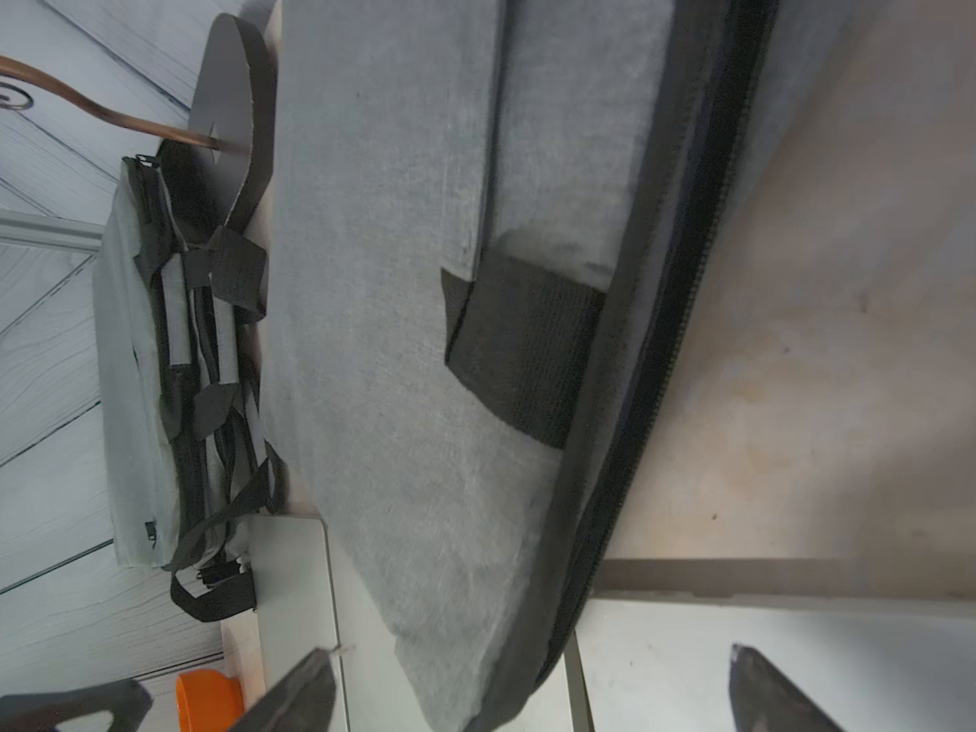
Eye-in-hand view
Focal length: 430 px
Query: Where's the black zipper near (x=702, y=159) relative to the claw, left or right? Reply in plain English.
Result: Right, as far as I can tell.
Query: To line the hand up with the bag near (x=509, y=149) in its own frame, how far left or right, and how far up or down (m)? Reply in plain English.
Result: Go 0.008 metres to the left and 0.092 metres up.
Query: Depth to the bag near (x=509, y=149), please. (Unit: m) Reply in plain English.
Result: Its depth is about 0.111 metres.
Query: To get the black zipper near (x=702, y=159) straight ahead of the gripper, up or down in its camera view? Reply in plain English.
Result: In the picture, up.
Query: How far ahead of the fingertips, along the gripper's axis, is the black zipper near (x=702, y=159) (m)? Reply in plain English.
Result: 0.041 metres along the approach axis.
